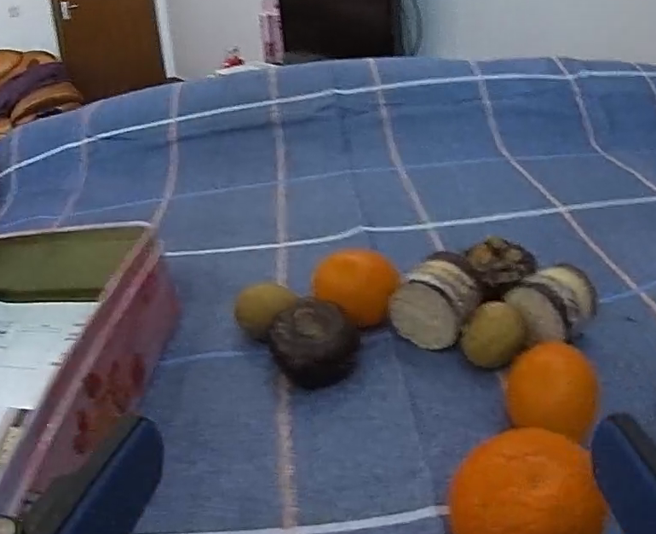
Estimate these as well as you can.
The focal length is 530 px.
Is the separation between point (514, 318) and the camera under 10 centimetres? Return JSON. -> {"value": false}
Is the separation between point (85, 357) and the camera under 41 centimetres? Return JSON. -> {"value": true}
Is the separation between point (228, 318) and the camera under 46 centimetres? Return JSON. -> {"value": true}
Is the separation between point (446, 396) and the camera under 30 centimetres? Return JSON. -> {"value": true}
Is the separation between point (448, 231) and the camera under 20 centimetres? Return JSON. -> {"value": false}
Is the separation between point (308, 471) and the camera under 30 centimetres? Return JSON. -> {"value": true}
